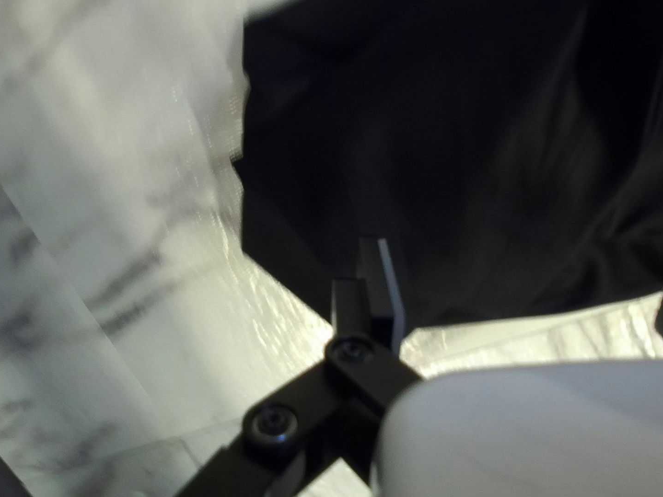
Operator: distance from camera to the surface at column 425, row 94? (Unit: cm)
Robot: 21.8 cm
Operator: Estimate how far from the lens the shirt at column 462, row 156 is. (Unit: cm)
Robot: 22.2 cm
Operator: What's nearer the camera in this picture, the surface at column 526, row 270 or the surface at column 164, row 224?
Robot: the surface at column 526, row 270
